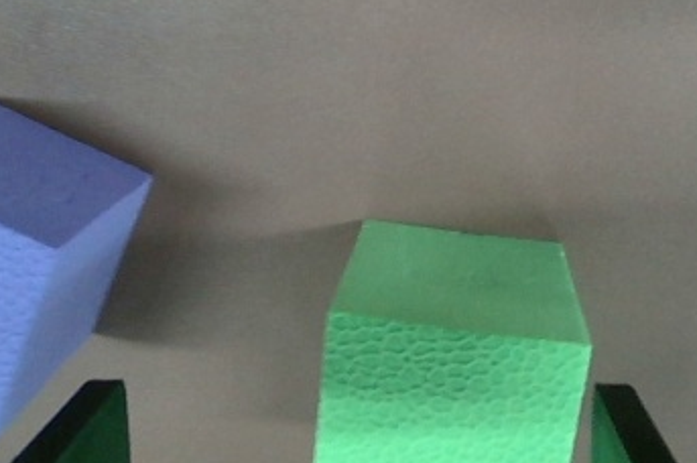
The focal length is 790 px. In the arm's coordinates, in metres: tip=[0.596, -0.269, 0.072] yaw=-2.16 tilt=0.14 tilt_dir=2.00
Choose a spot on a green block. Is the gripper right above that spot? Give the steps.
Green block: at (458, 346)
Where the gripper would land: (369, 382)
Offset right in the image ≈ 0.020 m
Offset up in the image ≈ 0.010 m
Image right, in the arm's axes = (cos(yaw), sin(yaw)) = (cos(-2.16), sin(-2.16)) = (-0.556, -0.831)
Image up, in the arm's axes = (-sin(yaw), cos(yaw)) = (0.831, -0.556)
Move = offset right × image right + offset up × image up = 0.020 × (-0.556, -0.831) + 0.010 × (0.831, -0.556) = (-0.003, -0.022) m
Target = tip + move = (0.596, -0.269) + (-0.003, -0.022) = (0.593, -0.291) m
Length of the move = √((-0.003)² + (-0.022)²) = 0.022 m
Lined up (within 0.02 m)? 0.022 ≥ 0.02, so no
